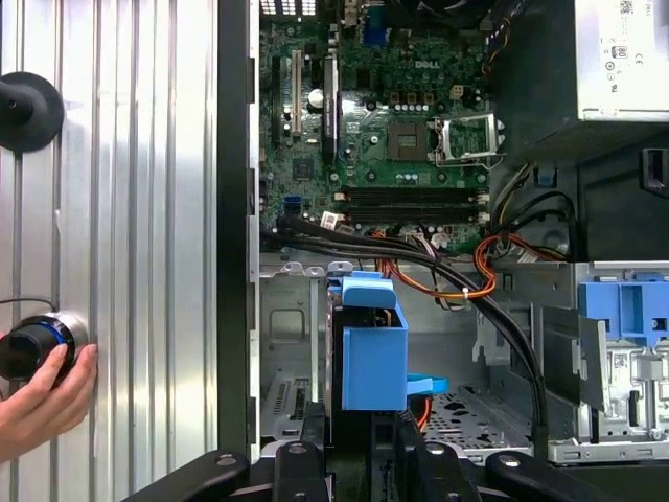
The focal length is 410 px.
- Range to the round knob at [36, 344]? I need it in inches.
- 15.1in.
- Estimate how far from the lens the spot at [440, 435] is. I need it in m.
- 0.329m.
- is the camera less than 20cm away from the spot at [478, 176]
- No.
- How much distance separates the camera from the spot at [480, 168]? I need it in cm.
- 43.9cm.
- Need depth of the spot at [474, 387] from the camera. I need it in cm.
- 44.5cm.
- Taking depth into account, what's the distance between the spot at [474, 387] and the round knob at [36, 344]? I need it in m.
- 0.439m.
